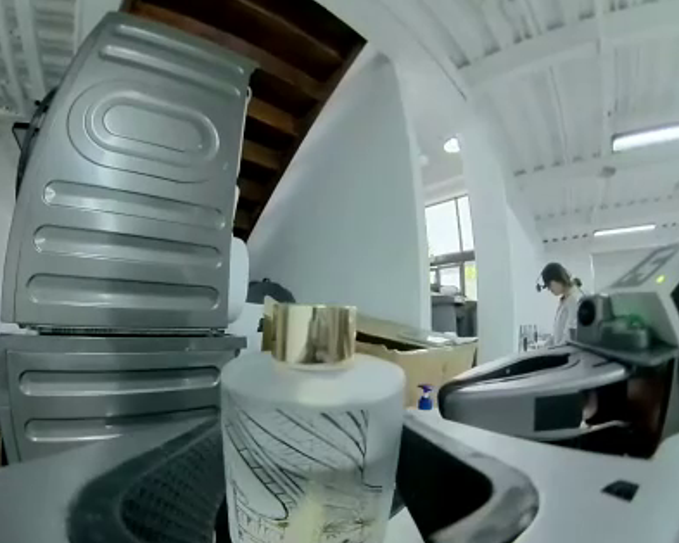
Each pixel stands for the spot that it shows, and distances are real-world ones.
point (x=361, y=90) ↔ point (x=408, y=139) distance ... 1.8ft
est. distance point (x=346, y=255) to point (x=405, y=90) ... 3.2ft
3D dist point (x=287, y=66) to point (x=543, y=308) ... 20.0ft
